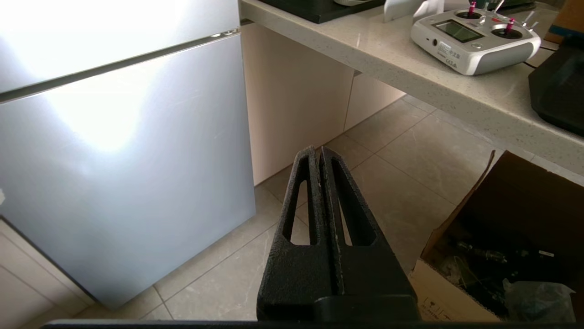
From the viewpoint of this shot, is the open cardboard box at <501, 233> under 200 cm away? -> Yes
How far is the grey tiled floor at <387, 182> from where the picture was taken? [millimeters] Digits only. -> 1469
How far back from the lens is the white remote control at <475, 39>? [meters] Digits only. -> 0.502
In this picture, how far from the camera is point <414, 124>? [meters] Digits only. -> 1.791
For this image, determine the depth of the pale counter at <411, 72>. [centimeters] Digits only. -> 51.5
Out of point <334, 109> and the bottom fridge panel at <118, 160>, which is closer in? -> bottom fridge panel at <118, 160>
